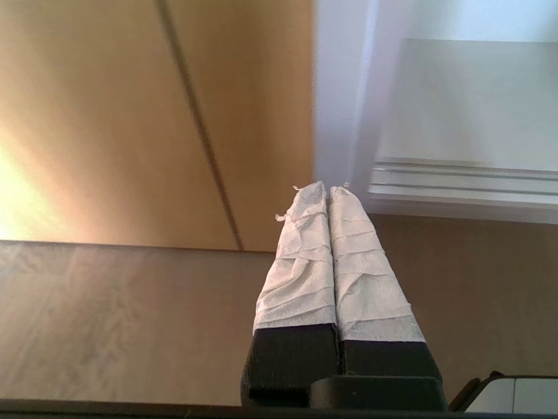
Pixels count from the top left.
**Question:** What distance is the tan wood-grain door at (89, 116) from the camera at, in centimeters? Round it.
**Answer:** 53 centimeters

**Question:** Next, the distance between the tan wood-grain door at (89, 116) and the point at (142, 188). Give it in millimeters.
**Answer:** 162 millimeters

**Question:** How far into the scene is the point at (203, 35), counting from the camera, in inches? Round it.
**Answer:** 16 inches

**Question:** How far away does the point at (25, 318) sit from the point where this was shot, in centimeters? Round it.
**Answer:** 78 centimeters

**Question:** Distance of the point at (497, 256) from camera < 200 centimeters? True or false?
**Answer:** True

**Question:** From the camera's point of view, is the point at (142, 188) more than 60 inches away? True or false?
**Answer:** False

